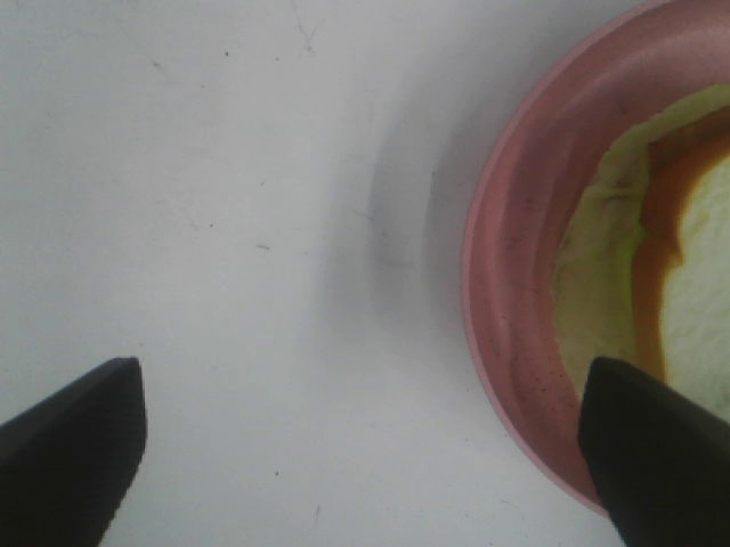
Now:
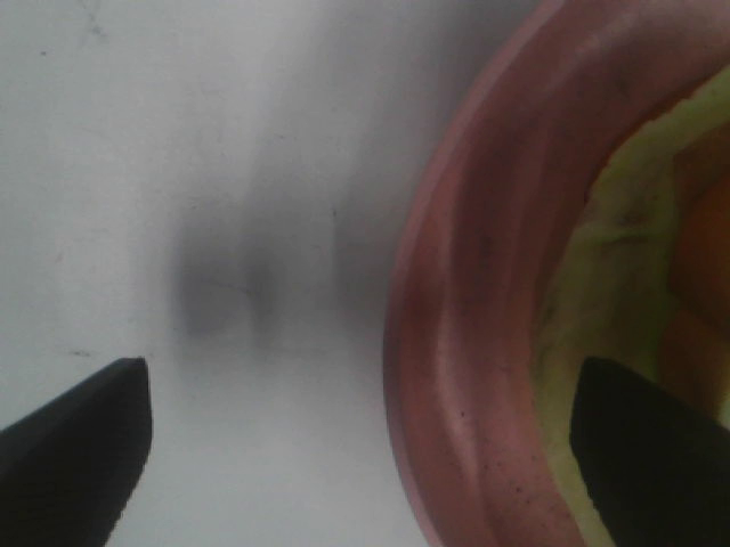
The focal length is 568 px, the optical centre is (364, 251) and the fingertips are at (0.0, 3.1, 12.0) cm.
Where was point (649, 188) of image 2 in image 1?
[633, 165]
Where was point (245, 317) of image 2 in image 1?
[368, 236]
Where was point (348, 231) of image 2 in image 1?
[440, 188]
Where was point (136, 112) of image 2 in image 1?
[323, 99]
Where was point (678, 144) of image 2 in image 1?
[652, 138]
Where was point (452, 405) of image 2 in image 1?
[497, 310]
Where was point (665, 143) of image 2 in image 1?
[644, 137]
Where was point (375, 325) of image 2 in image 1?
[454, 252]
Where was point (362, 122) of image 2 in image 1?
[457, 118]
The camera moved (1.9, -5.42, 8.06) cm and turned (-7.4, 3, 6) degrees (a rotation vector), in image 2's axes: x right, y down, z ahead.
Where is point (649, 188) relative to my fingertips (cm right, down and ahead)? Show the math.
In image 1: (633, 165)
Lens distortion: small
With the camera's turn undone = (633, 165) rotated by (7.4, -3, -6) degrees = (591, 64)
Shift in y = 64 - 188 = -124 px
Pixels from centre = 64 - 251 = -187 px
Depth = (focal length * move down - pixels from centre * move ahead) / shift = (568 * (-5.42) - (-187) * 8.06) / (-124) = (-3078.56 - (-1507.22)) / (-124) = -1571.34 / (-124) = 12.7 cm
Right of the camera = (x - centre x) * depth / focal length = (649 - 364) * 12.7 / 568 = 6.4 cm
Down from the camera = (y - centre y) * depth / focal length = (188 - 251) * 12.7 / 568 = -1.4 cm
Offset = (right, down, depth) - fingertips = (6.4, -1.4, 12.7) - (0.0, 3.1, 12.0) = (6.4, -4.5, 0.7) cm
Would the fingertips close on that exact spot? no
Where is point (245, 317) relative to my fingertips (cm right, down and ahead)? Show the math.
In image 1: (368, 236)
Lens distortion: small
With the camera's turn undone = (368, 236) rotated by (7.4, -3, -6) degrees = (333, 163)
Shift in y = 163 - 317 = -154 px
Pixels from centre = 163 - 251 = -88 px
Depth = (focal length * move down - pixels from centre * move ahead) / shift = (568 * (-5.42) - (-88) * 8.06) / (-154) = (-3078.56 - (-709.28)) / (-154) = -2369.28 / (-154) = 15.4 cm
Right of the camera = (x - centre x) * depth / focal length = (245 - 364) * 15.4 / 568 = -3.2 cm
Down from the camera = (y - centre y) * depth / focal length = (317 - 251) * 15.4 / 568 = 1.8 cm
Offset = (right, down, depth) - fingertips = (-3.2, 1.8, 15.4) - (0.0, 3.1, 12.0) = (-3.2, -1.3, 3.4) cm
Would the fingertips close on that exact spot? no
